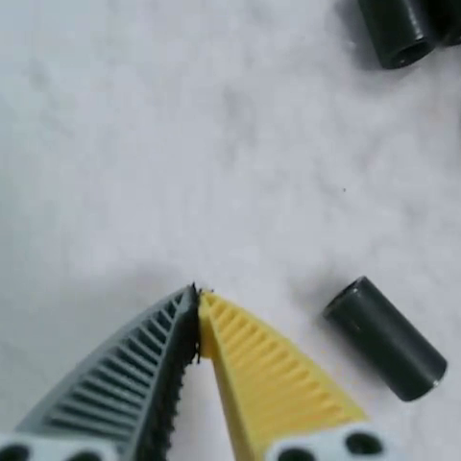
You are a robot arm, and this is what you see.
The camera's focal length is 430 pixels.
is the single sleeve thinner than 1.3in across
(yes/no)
yes
